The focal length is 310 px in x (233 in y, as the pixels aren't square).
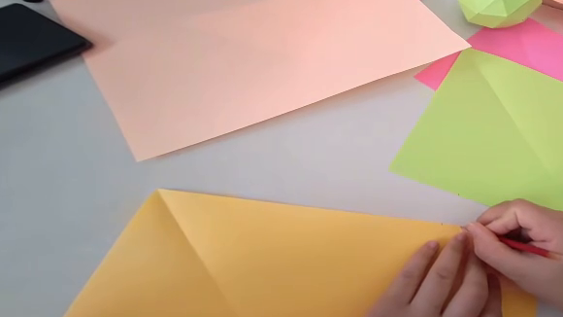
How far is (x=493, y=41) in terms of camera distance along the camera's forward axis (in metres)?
0.280

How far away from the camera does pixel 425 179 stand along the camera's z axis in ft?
0.842

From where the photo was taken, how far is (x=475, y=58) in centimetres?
27.9

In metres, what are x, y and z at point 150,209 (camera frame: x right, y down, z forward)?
(-0.080, 0.044, 0.295)

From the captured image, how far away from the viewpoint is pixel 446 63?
284 millimetres

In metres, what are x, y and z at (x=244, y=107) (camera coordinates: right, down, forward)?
(-0.029, -0.056, 0.295)

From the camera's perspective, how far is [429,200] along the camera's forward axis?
0.251 meters

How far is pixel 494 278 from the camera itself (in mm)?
219

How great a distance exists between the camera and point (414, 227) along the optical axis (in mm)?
246

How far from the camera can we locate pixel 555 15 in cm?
27.5

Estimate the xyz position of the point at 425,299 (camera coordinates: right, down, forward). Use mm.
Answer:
(86, 121, 202)

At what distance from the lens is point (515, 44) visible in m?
0.274

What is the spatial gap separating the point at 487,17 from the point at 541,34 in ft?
0.340
